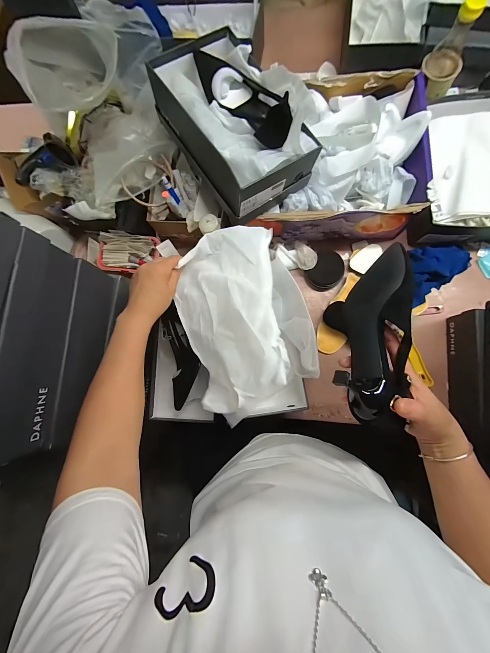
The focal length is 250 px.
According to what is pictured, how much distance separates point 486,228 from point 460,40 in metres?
0.40

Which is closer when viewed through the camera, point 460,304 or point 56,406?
point 56,406

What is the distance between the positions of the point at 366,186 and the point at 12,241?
25.23 inches

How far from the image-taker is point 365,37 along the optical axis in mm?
672

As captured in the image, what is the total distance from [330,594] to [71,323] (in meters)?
0.45

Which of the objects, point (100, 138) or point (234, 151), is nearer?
point (234, 151)

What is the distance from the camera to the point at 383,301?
316 millimetres

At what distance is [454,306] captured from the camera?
1.949 ft

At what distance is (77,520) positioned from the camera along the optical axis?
8.95 inches

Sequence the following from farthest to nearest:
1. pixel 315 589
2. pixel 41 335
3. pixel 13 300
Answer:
1. pixel 41 335
2. pixel 13 300
3. pixel 315 589

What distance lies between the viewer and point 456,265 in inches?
23.07

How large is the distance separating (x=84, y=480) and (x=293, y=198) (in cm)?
56.9

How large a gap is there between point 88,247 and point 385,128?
0.79 m

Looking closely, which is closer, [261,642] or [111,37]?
[261,642]

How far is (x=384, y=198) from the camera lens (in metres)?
0.57

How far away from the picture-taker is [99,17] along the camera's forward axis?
0.47 meters

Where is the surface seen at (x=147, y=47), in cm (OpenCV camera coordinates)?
(-19.6, -56.0, 51.0)

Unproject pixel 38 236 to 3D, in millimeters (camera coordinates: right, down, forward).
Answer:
(-281, -122, 345)

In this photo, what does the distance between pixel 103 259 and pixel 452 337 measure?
869mm

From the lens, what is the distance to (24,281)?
327 mm

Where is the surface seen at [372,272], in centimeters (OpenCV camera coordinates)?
(17.8, -7.6, 35.4)

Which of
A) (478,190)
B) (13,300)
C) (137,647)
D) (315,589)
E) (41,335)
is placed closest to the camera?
(137,647)

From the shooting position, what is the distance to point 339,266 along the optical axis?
24.41 inches
